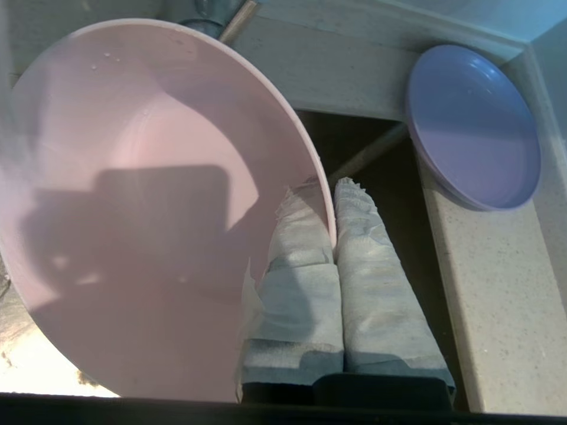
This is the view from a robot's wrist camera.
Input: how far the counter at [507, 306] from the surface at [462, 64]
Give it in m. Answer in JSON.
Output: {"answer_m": 0.299}
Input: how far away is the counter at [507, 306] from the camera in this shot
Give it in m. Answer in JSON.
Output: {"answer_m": 0.401}
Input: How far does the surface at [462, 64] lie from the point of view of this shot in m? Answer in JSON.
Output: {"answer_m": 0.475}
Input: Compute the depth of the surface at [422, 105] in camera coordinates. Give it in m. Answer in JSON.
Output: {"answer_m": 0.425}
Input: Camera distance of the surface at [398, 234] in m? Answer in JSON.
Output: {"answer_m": 0.452}
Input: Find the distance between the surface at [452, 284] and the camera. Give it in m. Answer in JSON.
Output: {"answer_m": 0.389}
